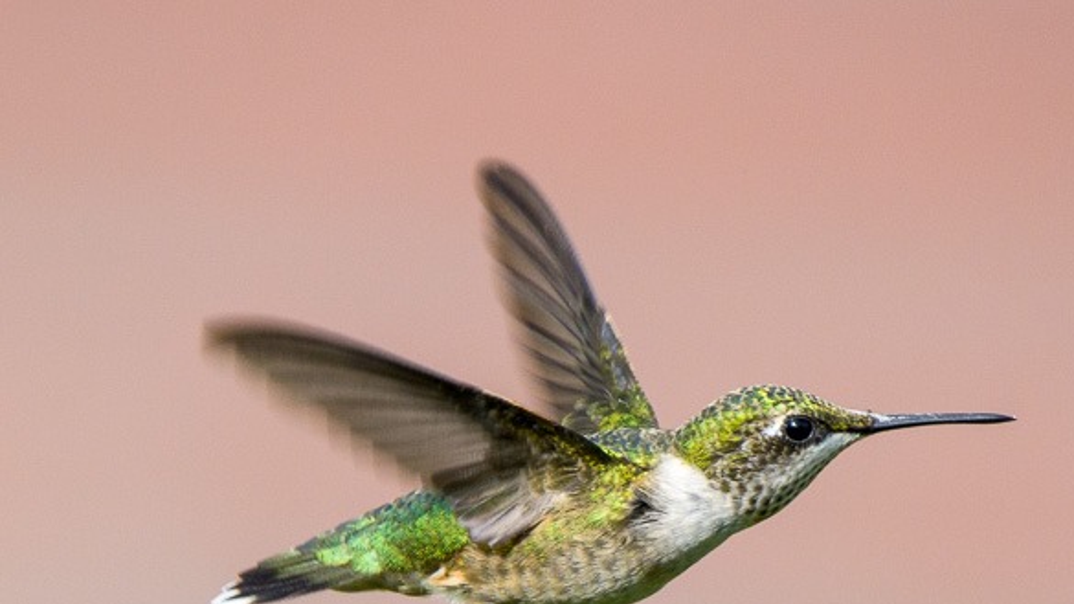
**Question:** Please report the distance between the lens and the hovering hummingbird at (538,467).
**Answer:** 29.1cm

